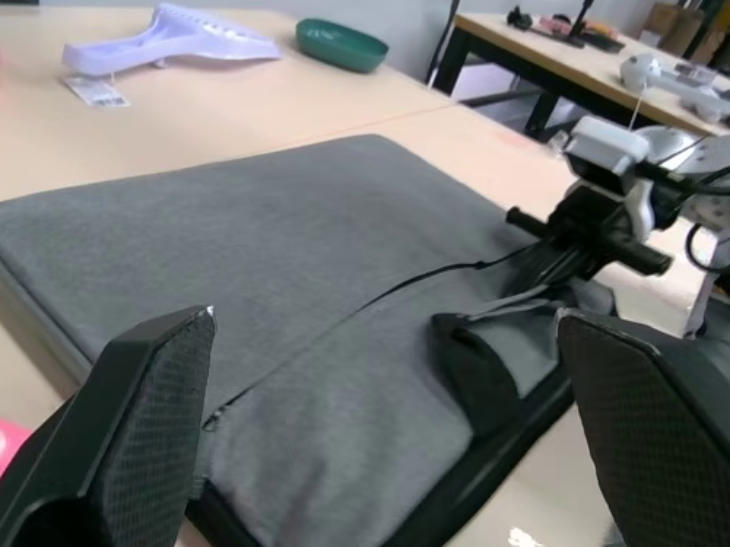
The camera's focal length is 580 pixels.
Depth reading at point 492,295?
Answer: approximately 36.9 centimetres
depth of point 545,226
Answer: approximately 42.2 centimetres
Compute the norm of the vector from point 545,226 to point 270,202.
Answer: approximately 19.8 centimetres
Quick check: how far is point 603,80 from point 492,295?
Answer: approximately 99.9 centimetres
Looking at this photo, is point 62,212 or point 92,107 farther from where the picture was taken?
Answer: point 92,107
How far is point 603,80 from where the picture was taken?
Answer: approximately 118.6 centimetres
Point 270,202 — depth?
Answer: approximately 38.2 centimetres
